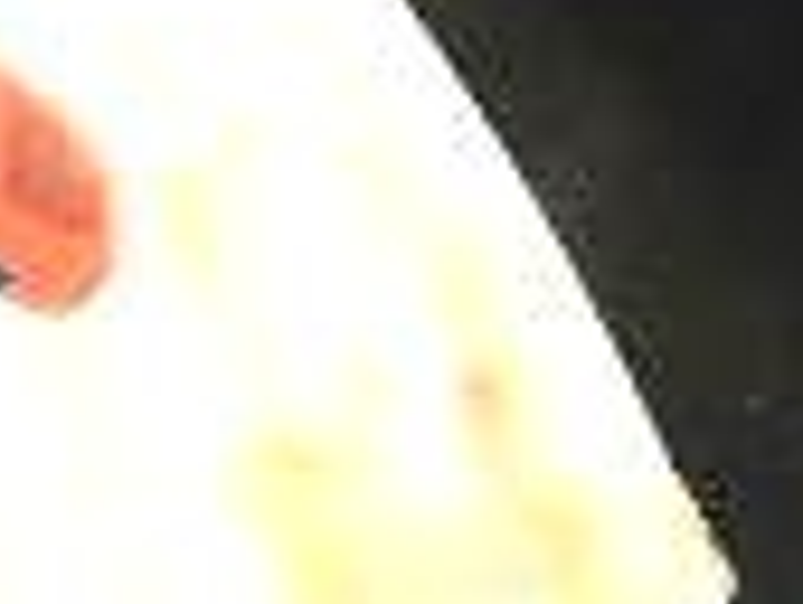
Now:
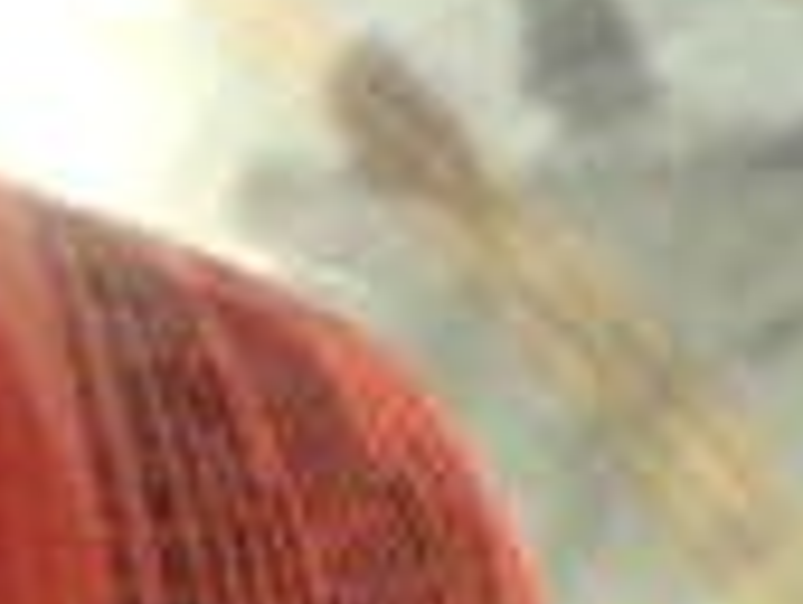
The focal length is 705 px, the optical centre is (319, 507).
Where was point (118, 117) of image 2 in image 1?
[22, 23]
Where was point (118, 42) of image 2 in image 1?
out of view
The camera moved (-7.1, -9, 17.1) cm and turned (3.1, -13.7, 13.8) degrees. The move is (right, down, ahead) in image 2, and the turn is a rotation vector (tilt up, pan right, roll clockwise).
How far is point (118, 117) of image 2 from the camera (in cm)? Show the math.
Same point in image 1: (22, 23)
Lens distortion: too large to triangulate
Depth by eye ≈ 15.1 cm
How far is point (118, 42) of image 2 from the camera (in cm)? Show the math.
Same point in image 1: out of view, so can't triangulate
Depth by eye ≈ 15.4 cm
